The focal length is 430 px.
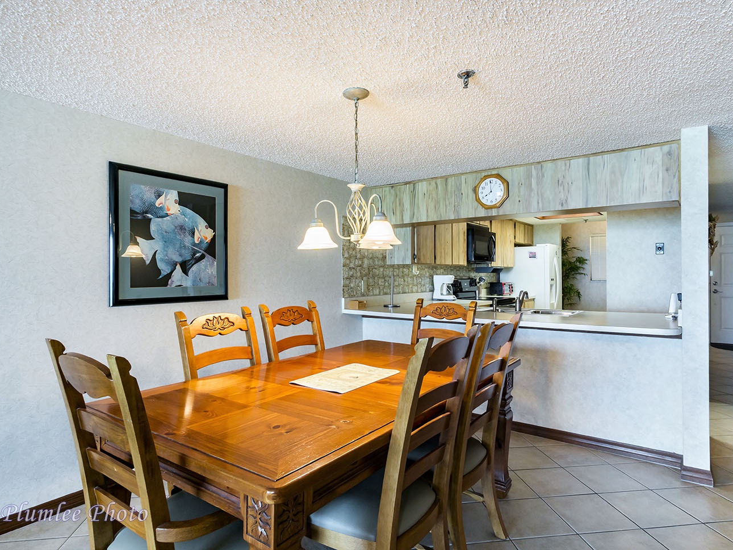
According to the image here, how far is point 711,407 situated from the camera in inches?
147

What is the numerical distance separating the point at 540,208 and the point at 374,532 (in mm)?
2614

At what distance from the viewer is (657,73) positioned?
179cm

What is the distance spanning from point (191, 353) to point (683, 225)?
2.80 metres

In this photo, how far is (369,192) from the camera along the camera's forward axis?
4263 mm

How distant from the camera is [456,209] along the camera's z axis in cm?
361

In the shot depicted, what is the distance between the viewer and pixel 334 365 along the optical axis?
217cm

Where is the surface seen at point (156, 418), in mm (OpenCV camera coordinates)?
(-675, 463, 1414)

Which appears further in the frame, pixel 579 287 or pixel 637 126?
pixel 579 287

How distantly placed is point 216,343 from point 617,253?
152 inches

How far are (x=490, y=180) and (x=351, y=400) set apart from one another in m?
2.44

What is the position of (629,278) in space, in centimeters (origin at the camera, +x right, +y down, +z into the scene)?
(262, 3, 418)

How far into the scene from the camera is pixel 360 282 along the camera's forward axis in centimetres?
423

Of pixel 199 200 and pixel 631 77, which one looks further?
pixel 199 200

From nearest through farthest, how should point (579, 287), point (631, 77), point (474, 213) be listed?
point (631, 77), point (474, 213), point (579, 287)

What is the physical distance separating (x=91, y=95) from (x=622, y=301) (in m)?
4.57

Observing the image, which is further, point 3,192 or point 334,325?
point 334,325

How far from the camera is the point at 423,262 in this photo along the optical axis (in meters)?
4.70

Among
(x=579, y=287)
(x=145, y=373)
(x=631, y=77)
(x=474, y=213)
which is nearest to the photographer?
(x=631, y=77)

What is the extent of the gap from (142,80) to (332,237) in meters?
2.17

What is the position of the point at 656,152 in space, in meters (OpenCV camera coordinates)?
(1.87, -0.79, 2.70)

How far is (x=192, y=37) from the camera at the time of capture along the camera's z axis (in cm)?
161

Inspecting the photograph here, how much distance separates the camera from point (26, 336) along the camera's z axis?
2197 millimetres
